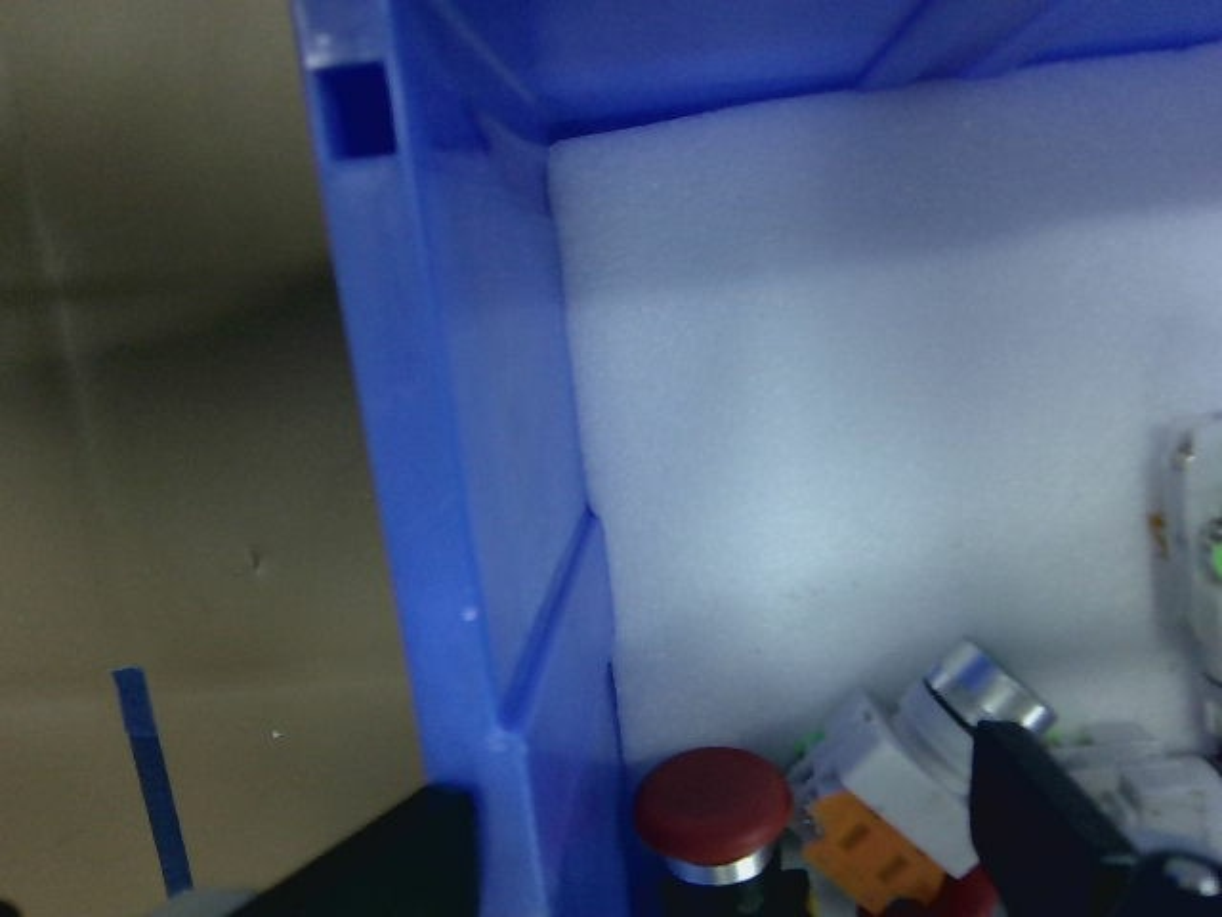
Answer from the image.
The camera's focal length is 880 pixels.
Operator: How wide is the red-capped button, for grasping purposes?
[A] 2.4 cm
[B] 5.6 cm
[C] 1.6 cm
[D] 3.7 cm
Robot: D
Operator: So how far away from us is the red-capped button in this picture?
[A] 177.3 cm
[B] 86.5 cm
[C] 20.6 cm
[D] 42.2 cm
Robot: C
